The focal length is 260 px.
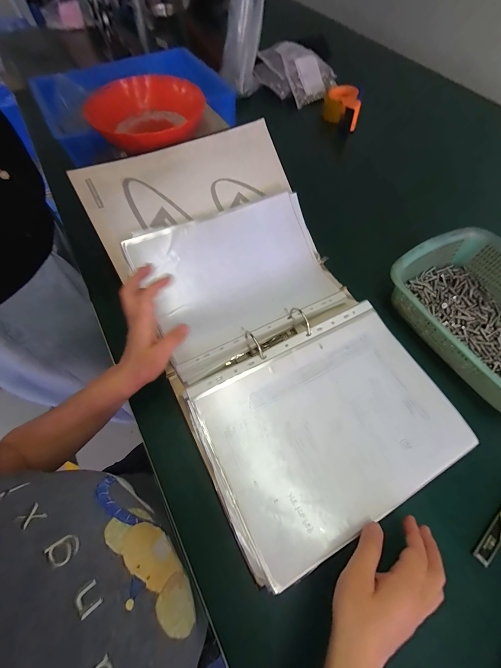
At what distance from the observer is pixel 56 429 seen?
31.3cm

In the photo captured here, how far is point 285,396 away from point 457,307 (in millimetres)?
345

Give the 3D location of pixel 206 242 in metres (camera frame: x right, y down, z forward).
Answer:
(-0.073, -0.153, 0.440)

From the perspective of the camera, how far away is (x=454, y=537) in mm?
324

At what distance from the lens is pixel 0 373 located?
1.422 ft

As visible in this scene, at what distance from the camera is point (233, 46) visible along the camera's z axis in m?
0.68

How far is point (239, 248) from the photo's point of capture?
0.45 m

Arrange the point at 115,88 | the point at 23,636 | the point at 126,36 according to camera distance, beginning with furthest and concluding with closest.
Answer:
1. the point at 126,36
2. the point at 115,88
3. the point at 23,636

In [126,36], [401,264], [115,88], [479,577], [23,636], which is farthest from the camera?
[126,36]

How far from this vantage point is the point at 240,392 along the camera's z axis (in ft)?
1.15

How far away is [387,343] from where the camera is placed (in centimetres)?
38.5

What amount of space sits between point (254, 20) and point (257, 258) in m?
0.67

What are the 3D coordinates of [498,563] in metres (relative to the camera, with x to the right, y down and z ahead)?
(0.283, 0.262, 0.303)

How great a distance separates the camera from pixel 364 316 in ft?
1.32

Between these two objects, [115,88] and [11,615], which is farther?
[115,88]

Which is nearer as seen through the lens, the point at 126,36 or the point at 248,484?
the point at 248,484

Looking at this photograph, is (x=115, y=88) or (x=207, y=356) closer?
(x=207, y=356)

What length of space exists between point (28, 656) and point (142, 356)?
8.73 inches

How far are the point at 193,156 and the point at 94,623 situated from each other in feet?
1.85

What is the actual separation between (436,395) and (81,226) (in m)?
0.67

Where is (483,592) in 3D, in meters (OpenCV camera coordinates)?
(0.260, 0.287, 0.295)

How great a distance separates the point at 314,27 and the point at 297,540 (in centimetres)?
132.0

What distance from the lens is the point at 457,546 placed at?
317mm
